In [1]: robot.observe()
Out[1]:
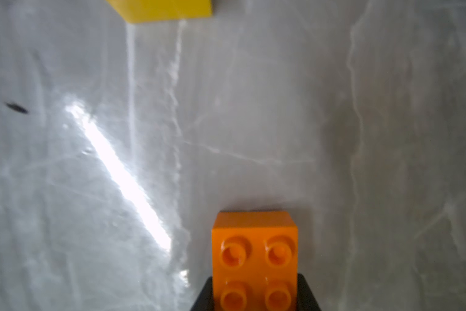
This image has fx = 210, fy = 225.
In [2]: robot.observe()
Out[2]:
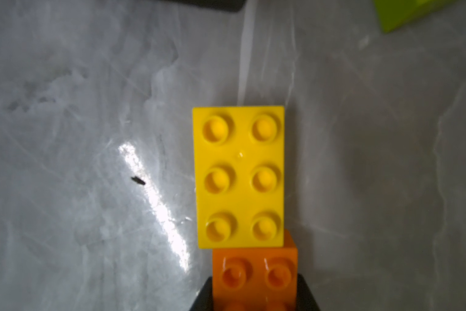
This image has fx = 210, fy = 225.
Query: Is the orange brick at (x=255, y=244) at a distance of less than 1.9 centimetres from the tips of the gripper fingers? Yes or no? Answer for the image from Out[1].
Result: No
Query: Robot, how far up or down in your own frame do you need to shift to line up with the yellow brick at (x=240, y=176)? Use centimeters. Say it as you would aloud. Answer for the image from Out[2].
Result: Five centimetres up
